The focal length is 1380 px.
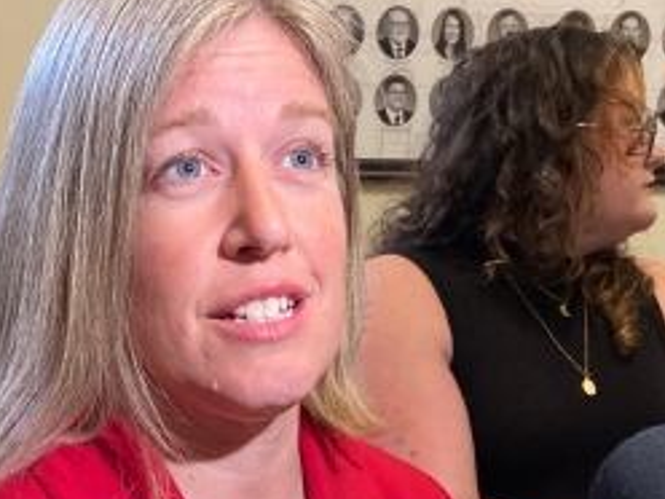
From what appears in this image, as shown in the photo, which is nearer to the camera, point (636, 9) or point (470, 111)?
point (470, 111)

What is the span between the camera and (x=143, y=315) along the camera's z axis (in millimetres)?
931

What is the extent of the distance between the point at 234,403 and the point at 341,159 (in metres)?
0.22

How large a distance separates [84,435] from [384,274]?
2.84 feet

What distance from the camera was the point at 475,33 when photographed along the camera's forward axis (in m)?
2.98

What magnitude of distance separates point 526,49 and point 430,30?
1.07 metres

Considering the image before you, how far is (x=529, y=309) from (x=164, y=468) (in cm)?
93

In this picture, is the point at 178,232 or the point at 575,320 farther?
the point at 575,320

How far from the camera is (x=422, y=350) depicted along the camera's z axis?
169cm

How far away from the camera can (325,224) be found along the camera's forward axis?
0.98 m

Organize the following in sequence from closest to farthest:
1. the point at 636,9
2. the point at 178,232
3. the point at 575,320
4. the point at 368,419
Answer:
the point at 178,232, the point at 368,419, the point at 575,320, the point at 636,9

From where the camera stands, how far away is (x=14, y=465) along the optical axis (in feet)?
2.99

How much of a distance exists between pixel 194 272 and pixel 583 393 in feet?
3.12

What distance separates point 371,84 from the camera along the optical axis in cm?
294

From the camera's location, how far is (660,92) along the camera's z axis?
3077mm

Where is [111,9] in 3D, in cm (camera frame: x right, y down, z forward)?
(-15, -16, 93)

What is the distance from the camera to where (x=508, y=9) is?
2.98 metres

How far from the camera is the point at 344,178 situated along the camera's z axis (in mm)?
1070

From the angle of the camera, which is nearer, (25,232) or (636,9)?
(25,232)

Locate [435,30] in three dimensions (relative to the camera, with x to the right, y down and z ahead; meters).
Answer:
(0.21, -0.45, 2.96)

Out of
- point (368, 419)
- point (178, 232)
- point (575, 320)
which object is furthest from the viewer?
point (575, 320)

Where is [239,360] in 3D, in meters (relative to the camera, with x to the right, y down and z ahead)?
(-0.06, 0.07, 0.92)

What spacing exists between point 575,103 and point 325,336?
0.99 metres
